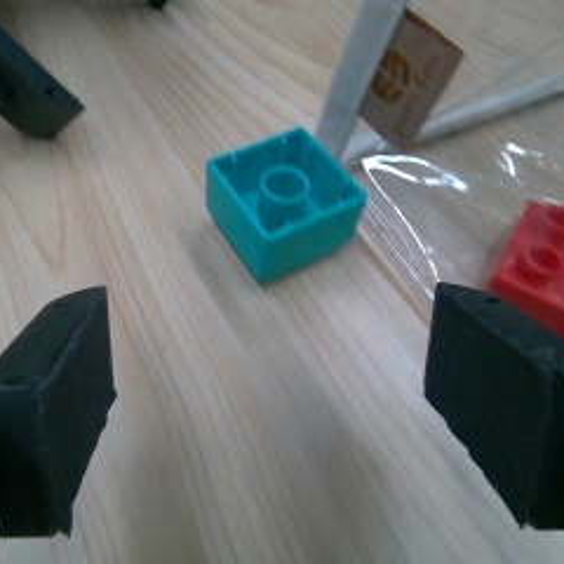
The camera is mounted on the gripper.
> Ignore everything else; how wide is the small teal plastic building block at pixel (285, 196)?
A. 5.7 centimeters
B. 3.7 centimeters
B
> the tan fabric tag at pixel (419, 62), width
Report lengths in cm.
1.6 centimeters
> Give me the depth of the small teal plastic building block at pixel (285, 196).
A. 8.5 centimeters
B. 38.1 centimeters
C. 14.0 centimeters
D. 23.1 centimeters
C
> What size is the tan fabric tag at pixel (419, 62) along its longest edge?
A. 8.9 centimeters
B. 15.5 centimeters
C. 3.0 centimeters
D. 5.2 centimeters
C
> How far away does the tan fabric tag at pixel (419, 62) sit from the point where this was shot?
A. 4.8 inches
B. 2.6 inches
A
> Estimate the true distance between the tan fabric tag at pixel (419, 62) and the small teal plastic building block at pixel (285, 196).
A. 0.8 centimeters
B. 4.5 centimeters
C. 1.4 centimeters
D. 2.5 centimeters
B
